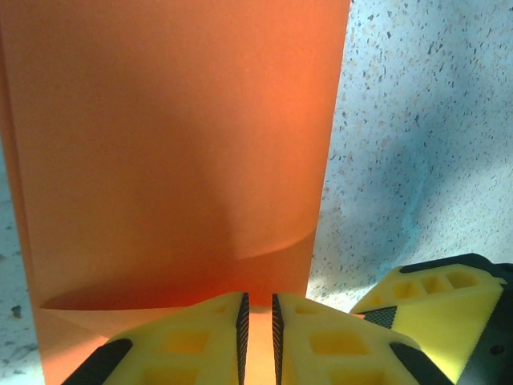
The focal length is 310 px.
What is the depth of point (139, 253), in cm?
8.9
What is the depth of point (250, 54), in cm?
9.1
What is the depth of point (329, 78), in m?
0.111
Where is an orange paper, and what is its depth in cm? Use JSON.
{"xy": [166, 123], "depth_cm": 8.2}
